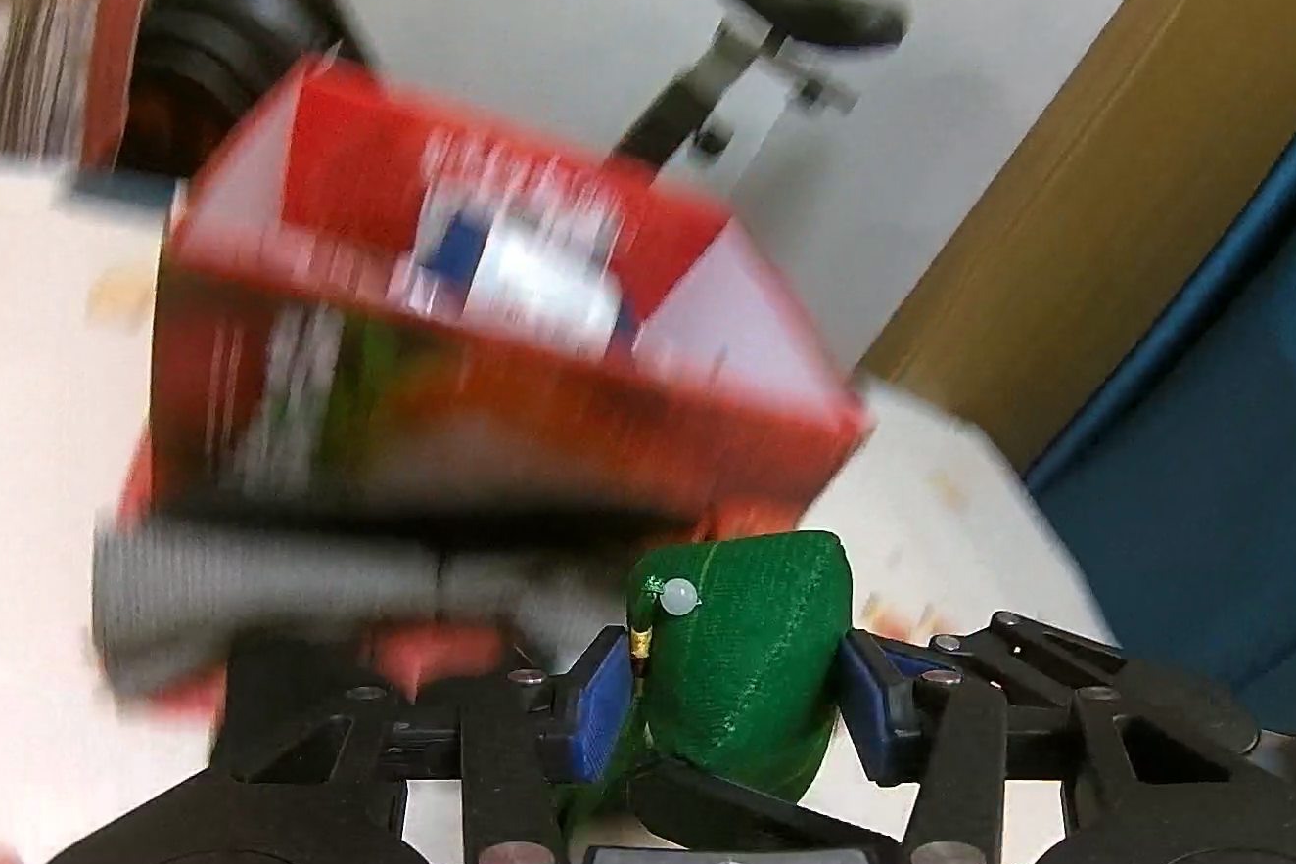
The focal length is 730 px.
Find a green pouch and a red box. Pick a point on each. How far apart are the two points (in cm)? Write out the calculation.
Green pouch: pixel (745, 674), depth ≈ 12.9 cm
Red box: pixel (509, 284), depth ≈ 38.6 cm
Difference in the image plane ≈ 19.0 cm
Depth difference = 38.6 - 12.9 = 25.7 cm
Straight-line distance = sqrt(difference in the image plane^2 + depth difference^2) = sqrt(19.0^2 + 25.7^2) = 32.0 cm
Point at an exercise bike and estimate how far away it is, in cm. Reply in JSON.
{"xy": [804, 19], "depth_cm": 71.0}
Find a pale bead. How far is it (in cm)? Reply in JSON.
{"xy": [677, 597], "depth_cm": 13.7}
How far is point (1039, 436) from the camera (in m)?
0.91
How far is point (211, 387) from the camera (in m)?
0.21
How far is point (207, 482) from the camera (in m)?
0.23
